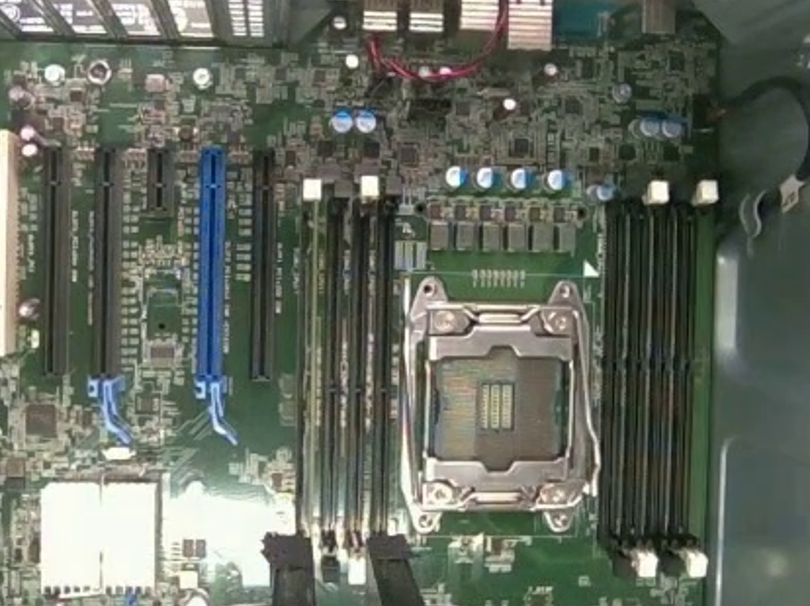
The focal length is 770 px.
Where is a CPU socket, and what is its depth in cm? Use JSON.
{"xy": [495, 372], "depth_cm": 31.2}
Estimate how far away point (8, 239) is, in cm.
29.7
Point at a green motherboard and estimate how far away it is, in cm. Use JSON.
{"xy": [122, 489], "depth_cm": 30.3}
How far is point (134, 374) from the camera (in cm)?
30.9
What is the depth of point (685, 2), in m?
0.297
